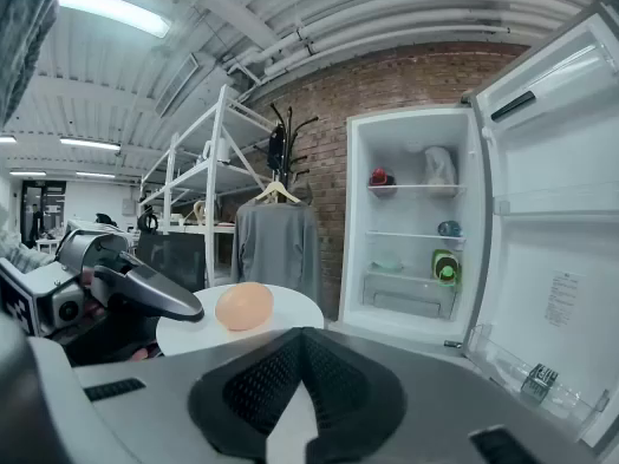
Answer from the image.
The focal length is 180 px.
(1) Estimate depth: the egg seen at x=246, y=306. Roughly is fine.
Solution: 15 centimeters
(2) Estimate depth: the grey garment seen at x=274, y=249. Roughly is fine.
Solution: 93 centimeters
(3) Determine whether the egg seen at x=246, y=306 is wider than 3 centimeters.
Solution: Yep
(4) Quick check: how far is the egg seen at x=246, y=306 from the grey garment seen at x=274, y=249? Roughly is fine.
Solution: 78 centimeters
